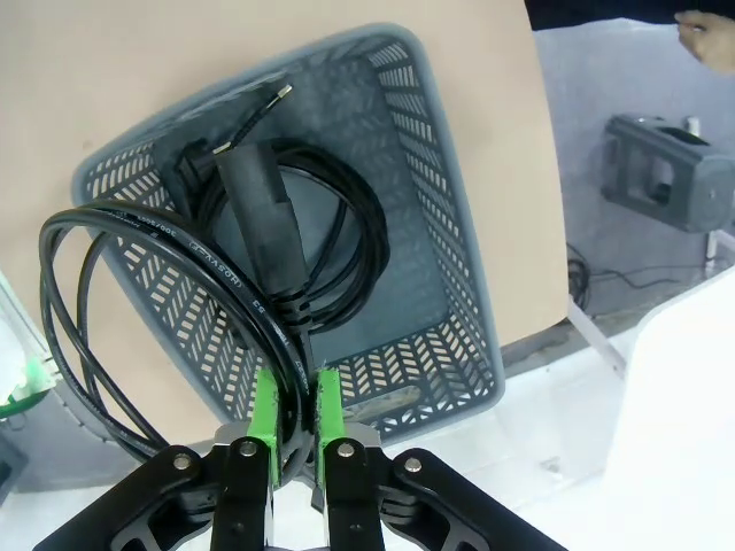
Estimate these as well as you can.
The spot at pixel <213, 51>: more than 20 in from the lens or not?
no
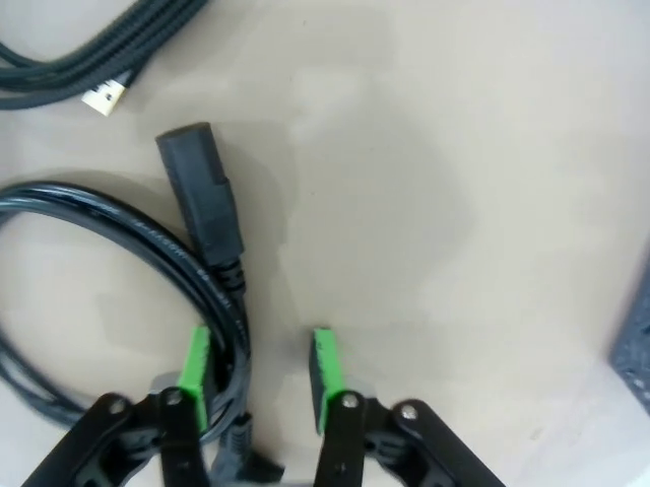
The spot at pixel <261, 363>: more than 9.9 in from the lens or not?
no
